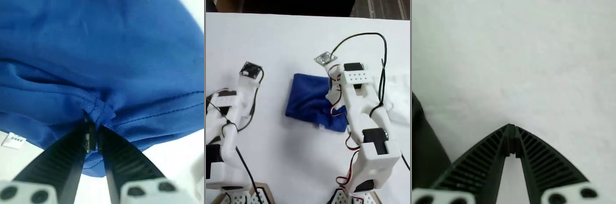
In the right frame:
> Depth reading at the point at column 549, row 107? Use millimetres. Just the number.
140
> What depth does the camera see the point at column 592, row 48 at? Use millimetres. Just the number.
130
> dist the point at column 458, row 66 to the point at column 459, row 130? Use millimetres. Just the number.
47
> Of the point at column 558, row 5 and the point at column 459, row 130, is the latter farther from the camera?
Yes
> What's the distance to the point at column 541, row 129 from the camera position? Use millimetres. Just the number.
144
> Please report the distance between the lens and the point at column 452, row 48. Use millimetres. Just the number.
145
> Estimate how far the point at column 549, row 107 lies from the point at column 558, row 5 in the physical scene. Use millimetres. Just the number.
68
